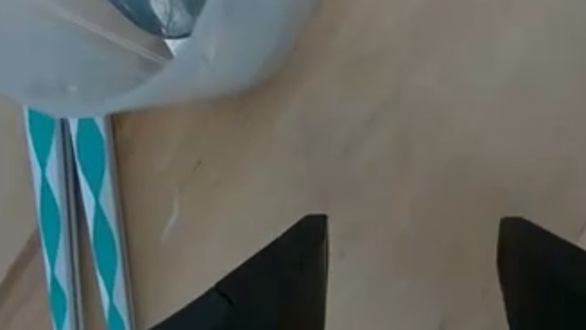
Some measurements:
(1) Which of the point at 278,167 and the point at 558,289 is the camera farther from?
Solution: the point at 278,167
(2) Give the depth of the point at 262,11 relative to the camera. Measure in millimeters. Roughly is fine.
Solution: 169 mm
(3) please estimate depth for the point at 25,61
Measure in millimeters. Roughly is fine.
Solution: 188 mm
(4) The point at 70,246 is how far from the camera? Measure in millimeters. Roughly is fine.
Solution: 186 mm
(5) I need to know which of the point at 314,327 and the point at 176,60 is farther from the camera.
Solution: the point at 176,60
